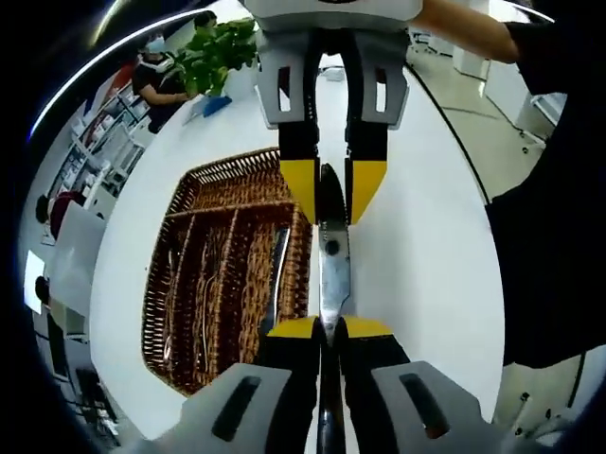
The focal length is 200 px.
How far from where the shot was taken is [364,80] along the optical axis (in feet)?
0.308

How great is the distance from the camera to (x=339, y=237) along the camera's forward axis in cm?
13.4

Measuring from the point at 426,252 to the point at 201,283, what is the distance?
0.301 metres

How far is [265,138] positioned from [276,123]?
0.298m

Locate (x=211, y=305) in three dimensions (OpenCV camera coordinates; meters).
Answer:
(-0.151, 0.098, 0.230)

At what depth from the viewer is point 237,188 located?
0.999ft

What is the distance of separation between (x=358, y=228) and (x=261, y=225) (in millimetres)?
126

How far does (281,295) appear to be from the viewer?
8.56 inches

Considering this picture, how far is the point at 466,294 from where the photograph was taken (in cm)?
17.9

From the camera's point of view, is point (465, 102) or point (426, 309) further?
point (465, 102)

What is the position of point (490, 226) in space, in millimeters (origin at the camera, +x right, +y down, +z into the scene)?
(229, -9, 203)

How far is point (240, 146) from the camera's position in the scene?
374mm

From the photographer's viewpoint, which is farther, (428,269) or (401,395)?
(428,269)

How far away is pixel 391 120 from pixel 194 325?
0.318 m

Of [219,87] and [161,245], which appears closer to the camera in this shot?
[161,245]

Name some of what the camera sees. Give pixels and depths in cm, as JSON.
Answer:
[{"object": "wicker basket", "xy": [185, 331], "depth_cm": 20.1}, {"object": "white worktop", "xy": [417, 255], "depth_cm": 21.1}, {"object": "table knife", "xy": [331, 260], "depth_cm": 12.9}]

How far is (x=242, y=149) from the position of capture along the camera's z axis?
36.6cm

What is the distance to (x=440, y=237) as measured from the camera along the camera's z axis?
0.699 ft
